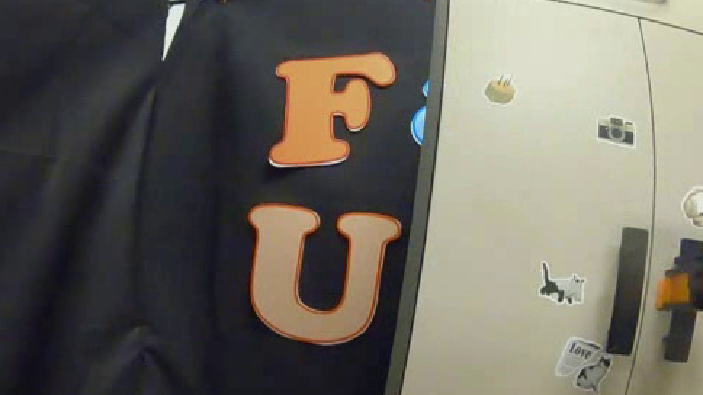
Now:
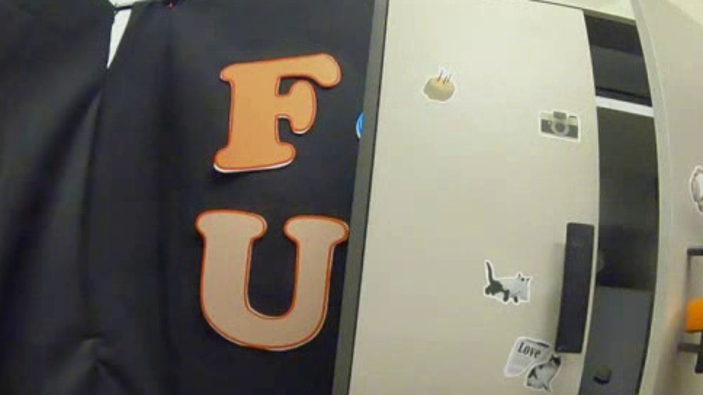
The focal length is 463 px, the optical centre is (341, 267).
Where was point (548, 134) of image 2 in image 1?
[605, 139]
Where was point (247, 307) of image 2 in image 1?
[297, 300]
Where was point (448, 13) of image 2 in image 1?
[507, 18]
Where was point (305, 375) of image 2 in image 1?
[357, 369]
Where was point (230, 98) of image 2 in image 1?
[285, 94]
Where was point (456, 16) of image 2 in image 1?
[515, 21]
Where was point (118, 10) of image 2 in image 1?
[172, 4]
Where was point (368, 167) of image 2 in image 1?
[428, 167]
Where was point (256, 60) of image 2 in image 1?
[311, 57]
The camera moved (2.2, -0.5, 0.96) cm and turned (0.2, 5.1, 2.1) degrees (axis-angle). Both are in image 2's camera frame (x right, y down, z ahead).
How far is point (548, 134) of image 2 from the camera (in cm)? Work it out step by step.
Match in image 1: (605, 139)
Lens distortion: too large to triangulate
Depth by eye: about 47.5 cm
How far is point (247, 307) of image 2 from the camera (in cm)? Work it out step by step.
Match in image 1: (297, 300)
Lens distortion: small
Corrected for the turn = (297, 300) rotated by (-0.2, -5.1, -2.1) degrees = (256, 304)
Disparity in x = 256 - 247 = 9 px, too small to triangulate
Depth by eye: about 99.9 cm
